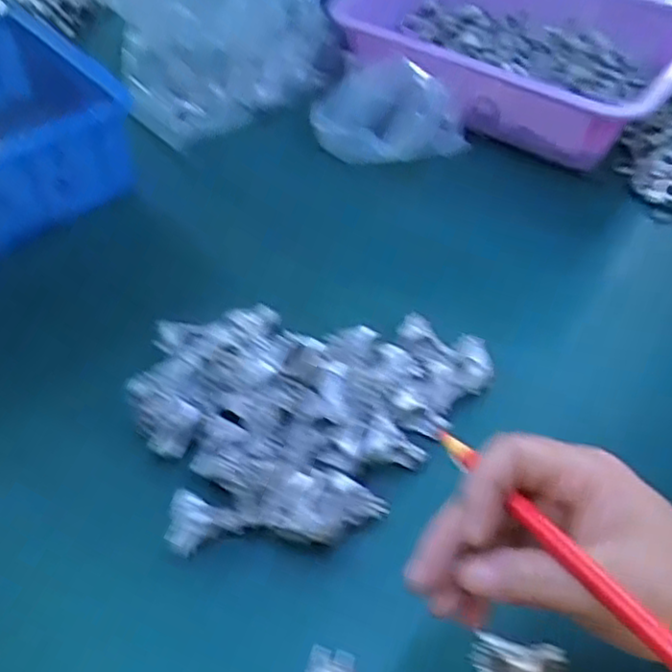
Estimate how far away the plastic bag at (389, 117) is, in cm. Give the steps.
Edge pixels: (309, 116), (458, 116)
Actual size ~ 12.4 cm
Size in pixels = 458 - 309 = 149 px
Focal length ~ 690 px
Distance = focal length * actual size / size in pixels = 690 * 12.4 / 149 = 57.4 cm
